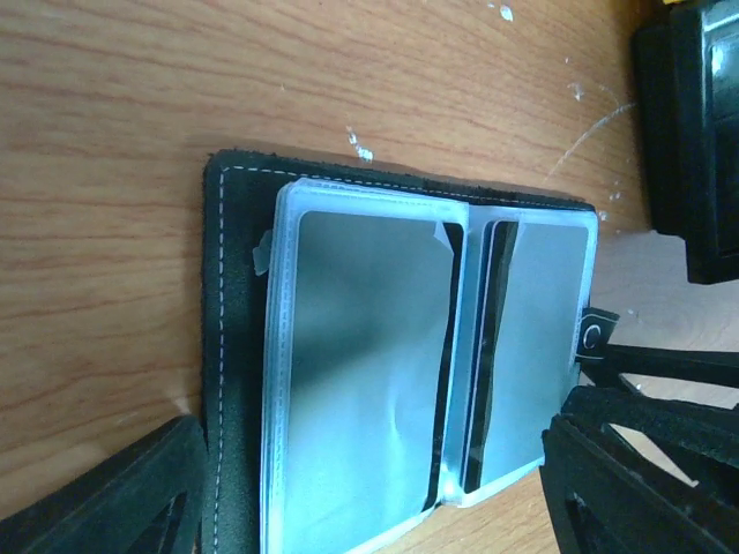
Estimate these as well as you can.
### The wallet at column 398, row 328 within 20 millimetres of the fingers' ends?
no

